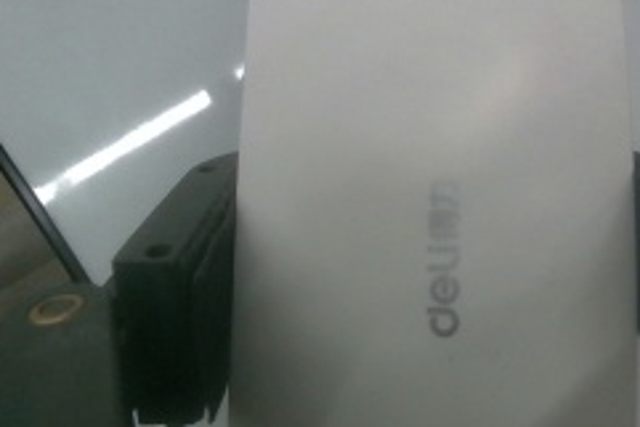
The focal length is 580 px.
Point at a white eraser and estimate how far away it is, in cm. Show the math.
Pixel: (434, 308)
Endpoints: (240, 168), (630, 168)
Apparent size = 630 - 240 = 390 px
True size ≈ 6.1 cm
Depth = focal length * true size / apparent size = 580 * 6.1 / 390 = 9.1 cm
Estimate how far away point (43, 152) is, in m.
0.13
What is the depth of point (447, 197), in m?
0.09
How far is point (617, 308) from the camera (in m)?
0.09
